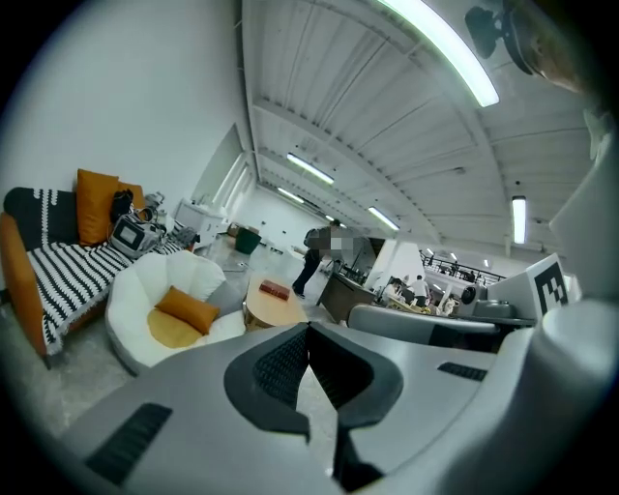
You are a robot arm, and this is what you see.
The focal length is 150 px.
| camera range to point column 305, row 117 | 2010 millimetres |
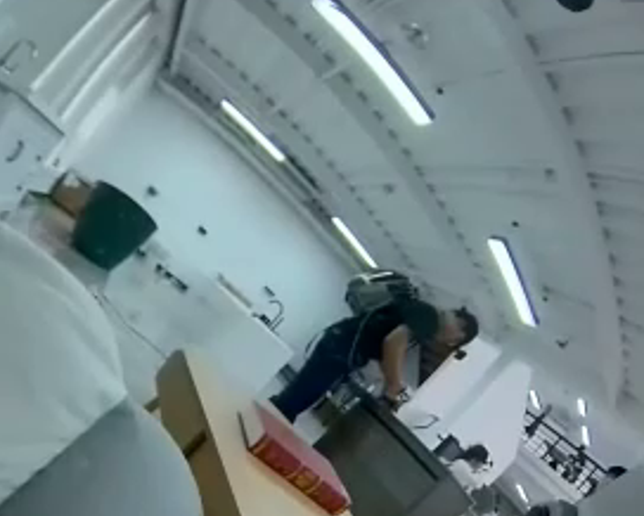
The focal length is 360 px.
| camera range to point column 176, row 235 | 4988 millimetres |
